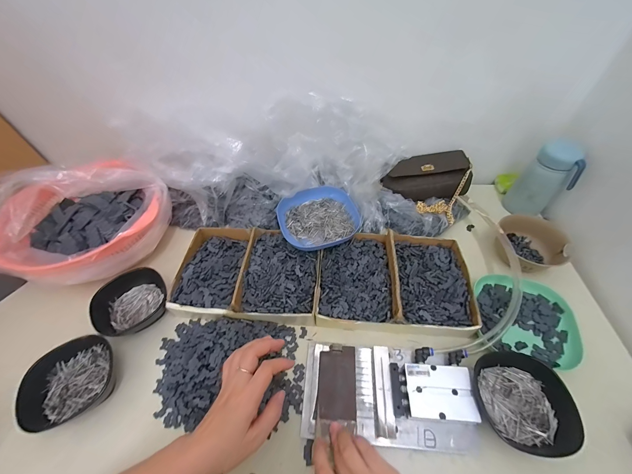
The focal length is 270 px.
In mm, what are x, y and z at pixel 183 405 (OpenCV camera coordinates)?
(-179, 228, 361)

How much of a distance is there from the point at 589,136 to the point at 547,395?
0.468 m

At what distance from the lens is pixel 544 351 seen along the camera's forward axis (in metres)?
0.393

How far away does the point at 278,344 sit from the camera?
1.083ft

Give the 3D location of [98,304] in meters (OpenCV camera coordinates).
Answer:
(-0.349, 0.110, 0.430)

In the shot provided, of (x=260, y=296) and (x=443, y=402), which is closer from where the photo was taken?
(x=443, y=402)

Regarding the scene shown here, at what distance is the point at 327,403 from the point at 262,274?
210 millimetres

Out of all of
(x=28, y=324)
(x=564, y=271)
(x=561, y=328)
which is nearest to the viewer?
(x=561, y=328)

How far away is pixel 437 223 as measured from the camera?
0.512 meters

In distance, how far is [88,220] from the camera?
46.9cm

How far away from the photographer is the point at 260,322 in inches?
16.89

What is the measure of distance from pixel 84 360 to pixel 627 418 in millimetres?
737

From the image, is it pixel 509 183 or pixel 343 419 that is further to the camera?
pixel 509 183

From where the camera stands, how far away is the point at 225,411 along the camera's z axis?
275 millimetres

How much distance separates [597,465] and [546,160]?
45.8cm

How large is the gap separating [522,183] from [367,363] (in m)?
0.469

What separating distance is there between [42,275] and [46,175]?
0.598 ft

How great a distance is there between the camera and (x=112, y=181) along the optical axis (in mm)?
512

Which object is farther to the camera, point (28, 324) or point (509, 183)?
point (509, 183)

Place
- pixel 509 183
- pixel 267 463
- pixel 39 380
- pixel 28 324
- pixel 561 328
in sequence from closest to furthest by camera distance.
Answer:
pixel 267 463, pixel 39 380, pixel 561 328, pixel 28 324, pixel 509 183

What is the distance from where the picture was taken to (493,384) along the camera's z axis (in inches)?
13.95

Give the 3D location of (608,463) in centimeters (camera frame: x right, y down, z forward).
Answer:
(36.1, 28.0, 33.0)

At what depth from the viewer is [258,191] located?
1.787 ft
